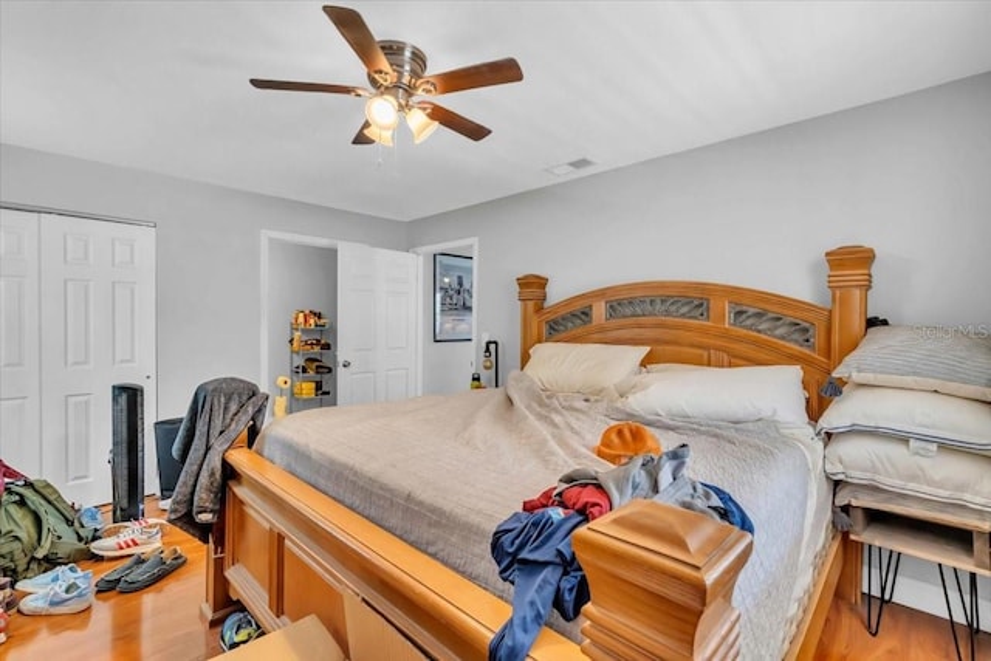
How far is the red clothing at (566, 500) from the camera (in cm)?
93.1
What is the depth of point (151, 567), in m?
2.389
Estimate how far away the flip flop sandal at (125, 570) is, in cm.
234.8
